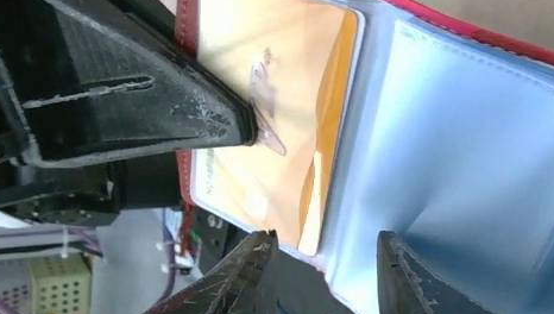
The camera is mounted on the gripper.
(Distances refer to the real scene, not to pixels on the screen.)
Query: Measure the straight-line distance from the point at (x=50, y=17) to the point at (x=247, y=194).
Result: Somewhere around 8.8 cm.
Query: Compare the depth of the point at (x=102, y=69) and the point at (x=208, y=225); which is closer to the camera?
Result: Closer: the point at (x=102, y=69)
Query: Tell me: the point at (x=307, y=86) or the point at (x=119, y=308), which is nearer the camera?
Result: Closer: the point at (x=307, y=86)
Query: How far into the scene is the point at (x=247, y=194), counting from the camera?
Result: Close to 18.1 cm.
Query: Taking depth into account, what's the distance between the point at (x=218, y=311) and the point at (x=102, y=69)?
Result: About 11.7 cm.
